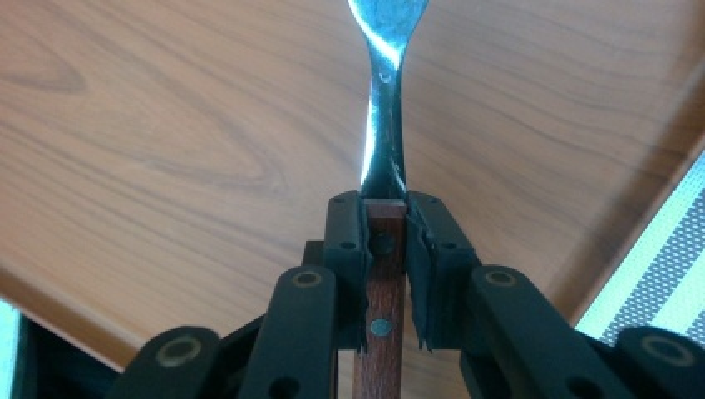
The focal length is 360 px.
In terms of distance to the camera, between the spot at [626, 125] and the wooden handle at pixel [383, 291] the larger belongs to the spot at [626, 125].
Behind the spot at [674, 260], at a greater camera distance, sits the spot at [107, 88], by 35 millimeters.
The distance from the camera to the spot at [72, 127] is 173 millimeters.
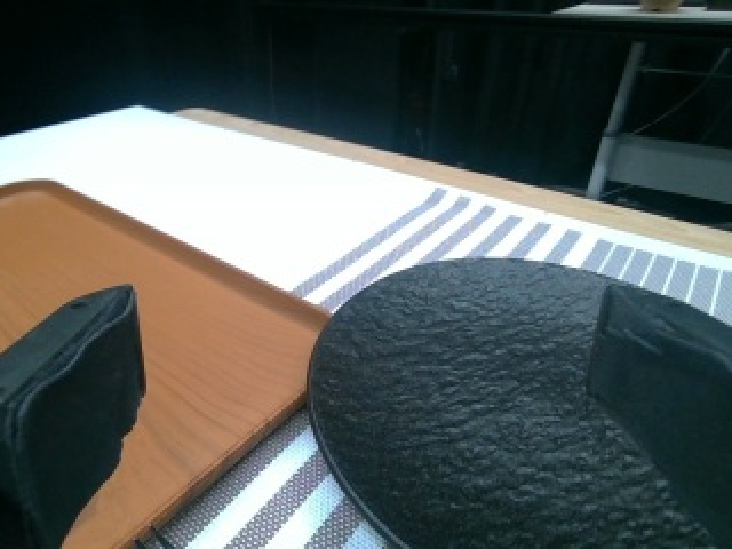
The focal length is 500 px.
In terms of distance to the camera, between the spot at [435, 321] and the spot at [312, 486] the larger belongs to the spot at [435, 321].
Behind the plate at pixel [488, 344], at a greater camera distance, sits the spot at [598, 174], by 1355 millimeters.
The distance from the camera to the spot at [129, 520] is 179 millimeters.
